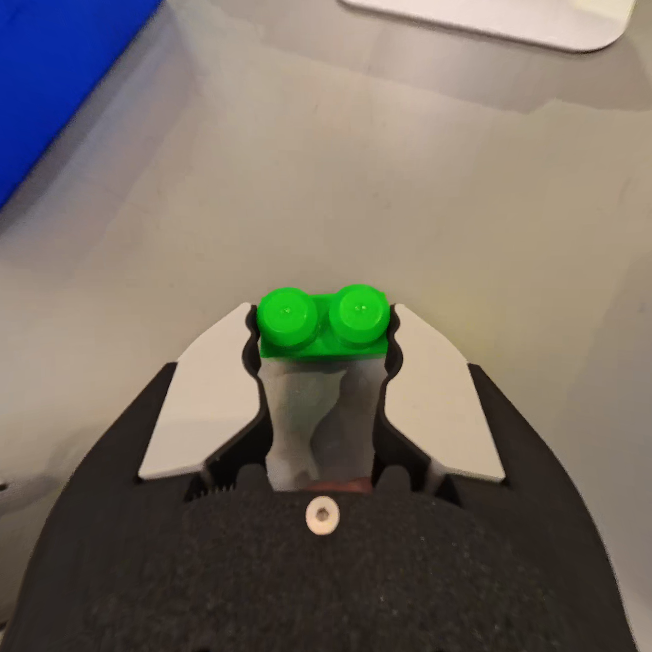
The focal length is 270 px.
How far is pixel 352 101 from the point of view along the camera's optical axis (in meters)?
0.206

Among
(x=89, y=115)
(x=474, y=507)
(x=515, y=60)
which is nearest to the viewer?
(x=474, y=507)

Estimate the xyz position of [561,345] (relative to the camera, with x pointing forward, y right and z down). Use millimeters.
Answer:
(150, 129, 11)

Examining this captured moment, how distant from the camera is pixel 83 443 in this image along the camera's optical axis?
0.515 ft

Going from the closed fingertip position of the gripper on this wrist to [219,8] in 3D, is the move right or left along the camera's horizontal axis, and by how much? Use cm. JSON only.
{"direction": "left", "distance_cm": 9.4}

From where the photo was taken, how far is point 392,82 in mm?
207

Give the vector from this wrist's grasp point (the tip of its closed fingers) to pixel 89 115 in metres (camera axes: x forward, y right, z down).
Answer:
(0.080, -0.193, -0.162)

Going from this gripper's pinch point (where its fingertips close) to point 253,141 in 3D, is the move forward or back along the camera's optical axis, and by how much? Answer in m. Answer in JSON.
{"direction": "forward", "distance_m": 0.060}

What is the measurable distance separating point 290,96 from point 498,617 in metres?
0.284

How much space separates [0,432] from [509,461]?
257mm

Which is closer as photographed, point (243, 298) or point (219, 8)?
point (243, 298)

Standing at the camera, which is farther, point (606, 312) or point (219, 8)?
point (219, 8)

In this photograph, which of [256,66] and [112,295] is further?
[256,66]

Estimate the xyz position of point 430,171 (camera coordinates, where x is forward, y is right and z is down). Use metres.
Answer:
(0.185, 0.071, -0.104)

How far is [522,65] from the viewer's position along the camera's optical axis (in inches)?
7.91

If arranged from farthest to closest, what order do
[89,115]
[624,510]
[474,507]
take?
1. [89,115]
2. [624,510]
3. [474,507]

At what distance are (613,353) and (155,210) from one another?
29.6 cm

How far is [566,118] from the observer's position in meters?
0.186

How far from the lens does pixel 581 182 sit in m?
0.174

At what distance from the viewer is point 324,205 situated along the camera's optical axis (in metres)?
0.185

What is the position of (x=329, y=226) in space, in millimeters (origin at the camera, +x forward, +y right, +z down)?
(181, 2, -66)

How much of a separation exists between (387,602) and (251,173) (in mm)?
225

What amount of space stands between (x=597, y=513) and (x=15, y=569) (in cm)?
29.3

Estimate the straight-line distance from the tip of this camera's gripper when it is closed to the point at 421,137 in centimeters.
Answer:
14.9

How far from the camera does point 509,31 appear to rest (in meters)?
0.205

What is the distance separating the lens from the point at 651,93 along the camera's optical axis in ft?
0.609

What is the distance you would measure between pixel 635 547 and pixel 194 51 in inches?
17.06
